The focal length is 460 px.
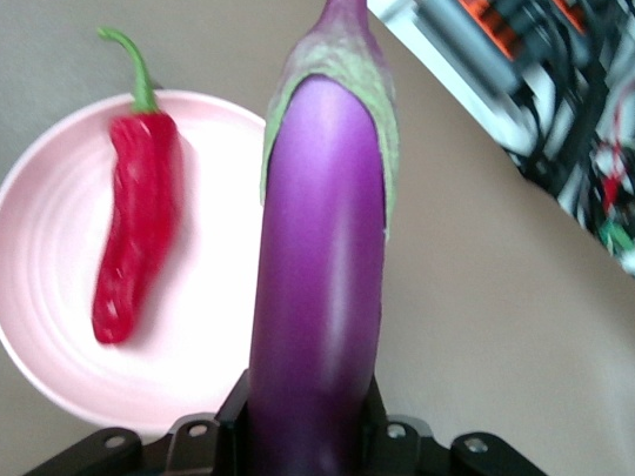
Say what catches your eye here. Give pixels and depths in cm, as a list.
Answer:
- red chili pepper (135, 228): 25.5 cm
- purple eggplant (322, 307): 11.6 cm

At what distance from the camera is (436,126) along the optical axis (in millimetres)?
334

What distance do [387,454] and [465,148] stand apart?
10.91 inches

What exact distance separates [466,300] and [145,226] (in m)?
0.221

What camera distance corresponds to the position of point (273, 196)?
11.8 cm

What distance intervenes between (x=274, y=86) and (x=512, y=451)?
27.3 cm

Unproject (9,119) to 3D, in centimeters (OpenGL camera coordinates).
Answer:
(-18.9, 7.3, -28.7)

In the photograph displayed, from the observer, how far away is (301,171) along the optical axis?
0.368ft

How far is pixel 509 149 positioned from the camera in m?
0.349

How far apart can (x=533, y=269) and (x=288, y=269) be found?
0.280 metres

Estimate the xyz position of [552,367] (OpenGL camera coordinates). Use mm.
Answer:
(176, -97, -332)

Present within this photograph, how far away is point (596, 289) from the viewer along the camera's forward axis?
34.5 cm

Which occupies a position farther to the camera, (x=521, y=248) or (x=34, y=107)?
(x=521, y=248)

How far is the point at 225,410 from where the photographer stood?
0.132 metres

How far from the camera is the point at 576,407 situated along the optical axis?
332 mm

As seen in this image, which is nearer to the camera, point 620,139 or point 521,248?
point 521,248

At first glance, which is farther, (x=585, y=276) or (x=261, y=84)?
(x=585, y=276)

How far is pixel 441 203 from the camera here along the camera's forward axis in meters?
0.329
